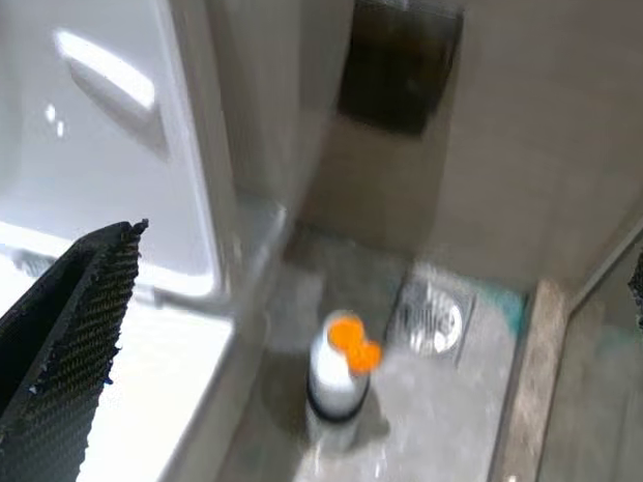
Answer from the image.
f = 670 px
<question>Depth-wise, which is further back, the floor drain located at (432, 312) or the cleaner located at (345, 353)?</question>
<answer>floor drain</answer>
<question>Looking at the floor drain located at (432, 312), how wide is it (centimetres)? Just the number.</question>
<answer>9.4</answer>
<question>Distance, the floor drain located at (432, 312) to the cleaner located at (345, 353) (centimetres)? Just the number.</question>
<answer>33.2</answer>
